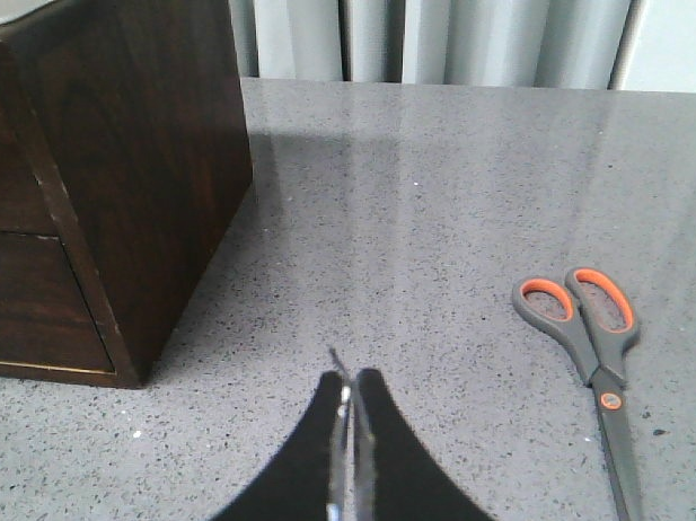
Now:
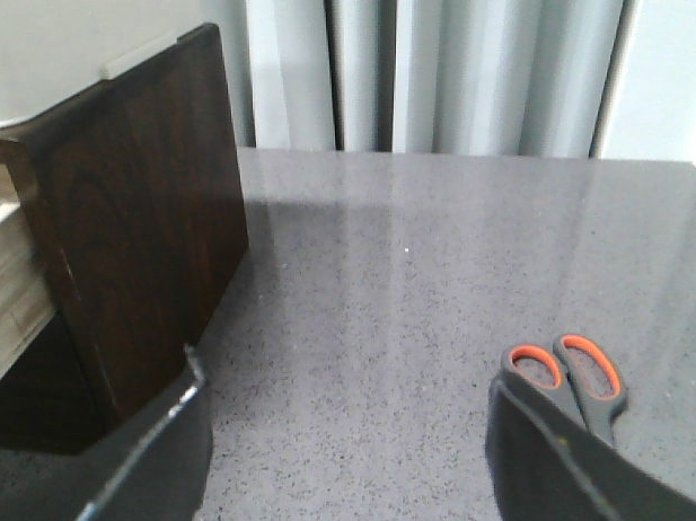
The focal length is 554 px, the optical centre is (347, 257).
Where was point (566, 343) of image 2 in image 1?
[579, 277]
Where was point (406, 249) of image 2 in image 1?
[415, 183]
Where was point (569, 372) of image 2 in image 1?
[581, 305]
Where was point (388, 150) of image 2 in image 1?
[397, 81]
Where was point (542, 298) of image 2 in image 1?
[555, 232]
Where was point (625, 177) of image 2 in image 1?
[645, 110]
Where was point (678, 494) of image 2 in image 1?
on the gripper
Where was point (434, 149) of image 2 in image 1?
[446, 80]
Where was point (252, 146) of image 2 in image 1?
[255, 75]
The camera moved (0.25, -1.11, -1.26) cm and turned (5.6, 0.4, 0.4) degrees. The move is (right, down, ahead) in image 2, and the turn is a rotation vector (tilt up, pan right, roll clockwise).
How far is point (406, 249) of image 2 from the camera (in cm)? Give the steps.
Same point in image 1: (415, 183)
Lens distortion: small
Without the rotation = (415, 183) rotated by (-5.6, -0.4, -0.4) degrees = (410, 237)
Parallax in y = 237 - 249 = -12 px
Pixels from centre = 237 - 257 = -20 px
Depth = (focal length × move down - pixels from centre × move ahead) / parallax = (554 × (-1.11) - (-20) × (-1.26)) / (-12) = (-614.94 - 25.2) / (-12) = -640.14 / (-12) = 53.3 cm
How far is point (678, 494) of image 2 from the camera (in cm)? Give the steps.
Same point in image 1: it moves with the camera, so can't triangulate
Estimated depth ≈ 6.8 cm
